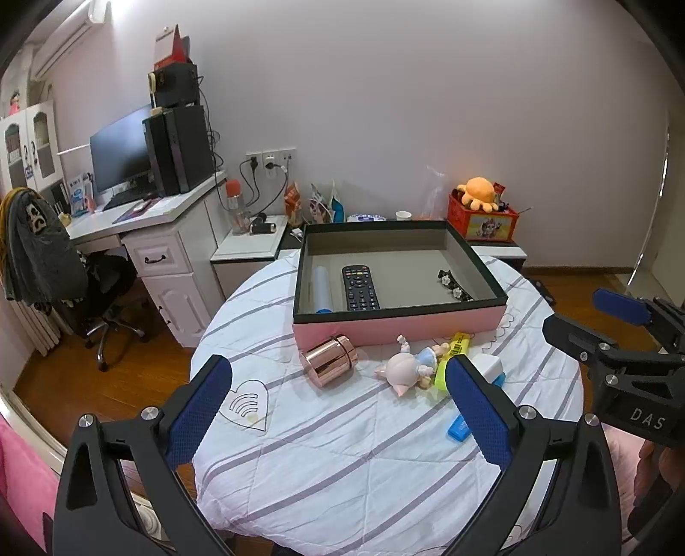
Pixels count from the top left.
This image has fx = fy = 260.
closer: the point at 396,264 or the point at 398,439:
The point at 398,439.
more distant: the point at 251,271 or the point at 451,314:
The point at 251,271.
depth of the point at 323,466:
20.3 cm.
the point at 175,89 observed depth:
68.2 cm.
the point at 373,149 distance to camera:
111.3 cm.
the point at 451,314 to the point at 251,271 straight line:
92.4 cm.
